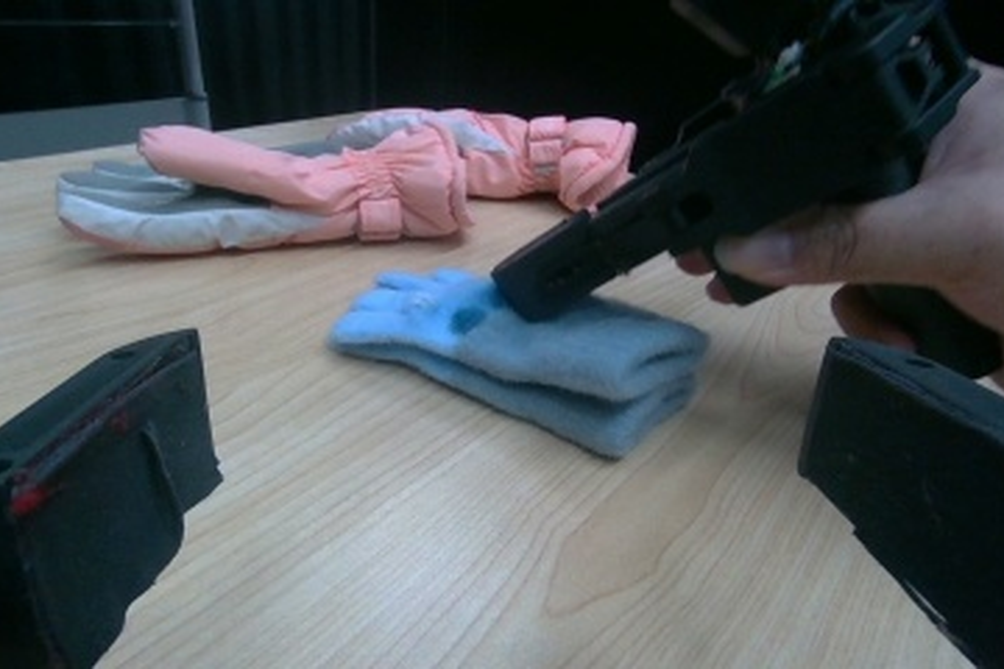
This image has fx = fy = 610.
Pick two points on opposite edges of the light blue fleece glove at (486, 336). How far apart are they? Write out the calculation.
True size ~ 13.1 cm
Endpoints: (362, 295), (685, 403)
Size in pixels = sqrt((685 - 362)**2 + (403 - 295)**2) = 341 px
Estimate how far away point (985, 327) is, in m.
0.17
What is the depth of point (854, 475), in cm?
8.2
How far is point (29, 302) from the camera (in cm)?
25.8
